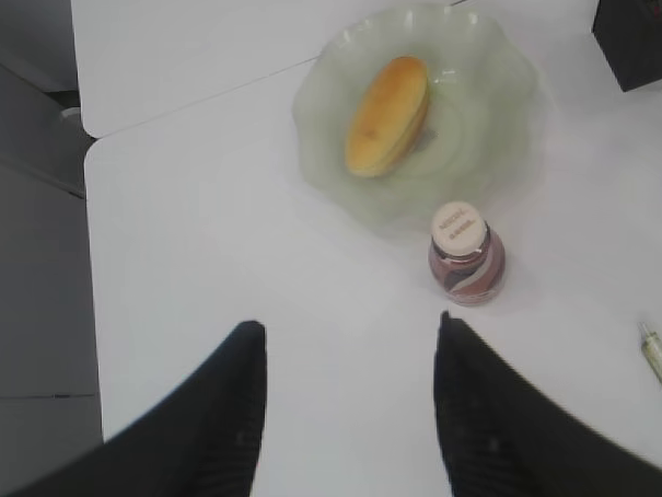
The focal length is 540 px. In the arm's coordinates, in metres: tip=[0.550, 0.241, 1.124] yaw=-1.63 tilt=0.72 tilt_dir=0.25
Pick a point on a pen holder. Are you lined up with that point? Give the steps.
Pen holder: at (641, 20)
Spot straight below the gripper: (457, 382)
Error right in the image ≈ 0.156 m
Error up in the image ≈ 0.258 m
Image right, in the arm's axes = (cos(yaw), sin(yaw)) = (cos(-1.63), sin(-1.63)) = (-0.059, -0.998)
Image up, in the arm's axes = (-sin(yaw), cos(yaw)) = (0.998, -0.059)
Move = error right * image right + error up * image up = 0.156 * (-0.059, -0.998) + 0.258 * (0.998, -0.059) = (0.248, -0.171) m
Goal = tip + move = (0.550, 0.241) + (0.248, -0.171) = (0.798, 0.070) m
Length of the move = sqrt(0.248^2 + (-0.171)^2) = 0.301 m
Lined up (within 0.02 m)? 0.301 >= 0.02, so no
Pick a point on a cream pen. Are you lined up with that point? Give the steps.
Cream pen: at (653, 349)
Spot straight below the gripper: (457, 382)
Error right in the image ≈ 0.148 m
Error up in the image ≈ 0.024 m
Image right, in the arm's axes = (cos(yaw), sin(yaw)) = (cos(-1.63), sin(-1.63)) = (-0.059, -0.998)
Image up, in the arm's axes = (-sin(yaw), cos(yaw)) = (0.998, -0.059)
Move = error right * image right + error up * image up = 0.148 * (-0.059, -0.998) + 0.024 * (0.998, -0.059) = (0.015, -0.149) m
Goal = tip + move = (0.550, 0.241) + (0.015, -0.149) = (0.565, 0.092) m
Length of the move = sqrt(0.015^2 + (-0.149)^2) = 0.150 m
Lined up (within 0.02 m)? 0.150 >= 0.02, so no
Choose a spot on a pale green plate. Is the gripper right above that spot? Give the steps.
Pale green plate: at (484, 80)
Spot straight below the gripper: (457, 382)
Error right in the image ≈ 0.041 m
Error up in the image ≈ 0.266 m
Image right, in the arm's axes = (cos(yaw), sin(yaw)) = (cos(-1.63), sin(-1.63)) = (-0.059, -0.998)
Image up, in the arm's axes = (-sin(yaw), cos(yaw)) = (0.998, -0.059)
Move = error right * image right + error up * image up = 0.041 * (-0.059, -0.998) + 0.266 * (0.998, -0.059) = (0.263, -0.057) m
Goal = tip + move = (0.550, 0.241) + (0.263, -0.057) = (0.813, 0.184) m
Length of the move = sqrt(0.263^2 + (-0.057)^2) = 0.269 m
Lined up (within 0.02 m)? 0.269 >= 0.02, so no
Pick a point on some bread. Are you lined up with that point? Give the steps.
Bread: at (388, 118)
Spot straight below the gripper: (457, 382)
Error right in the image ≈ -0.041 m
Error up in the image ≈ 0.218 m
Image right, in the arm's axes = (cos(yaw), sin(yaw)) = (cos(-1.63), sin(-1.63)) = (-0.059, -0.998)
Image up, in the arm's axes = (-sin(yaw), cos(yaw)) = (0.998, -0.059)
Move = error right * image right + error up * image up = -0.041 * (-0.059, -0.998) + 0.218 * (0.998, -0.059) = (0.220, 0.028) m
Goal = tip + move = (0.550, 0.241) + (0.220, 0.028) = (0.770, 0.269) m
Length of the move = sqrt(0.220^2 + 0.028^2) = 0.222 m
Lined up (within 0.02 m)? 0.222 >= 0.02, so no
